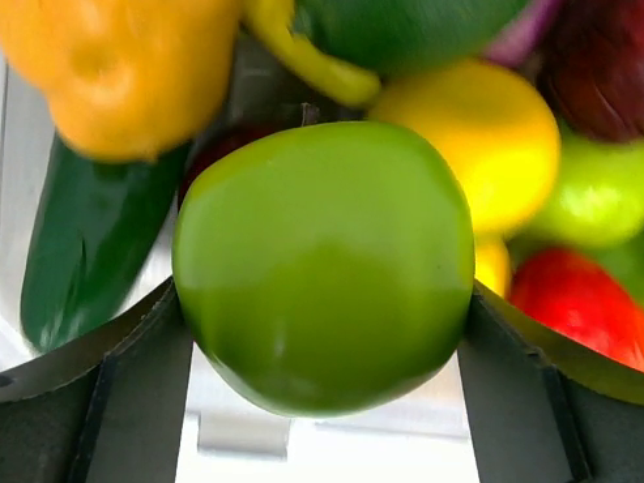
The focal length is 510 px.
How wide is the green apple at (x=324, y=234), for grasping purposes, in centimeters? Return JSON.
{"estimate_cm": 7.0}
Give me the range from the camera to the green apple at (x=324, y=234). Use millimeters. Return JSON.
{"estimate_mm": 106}
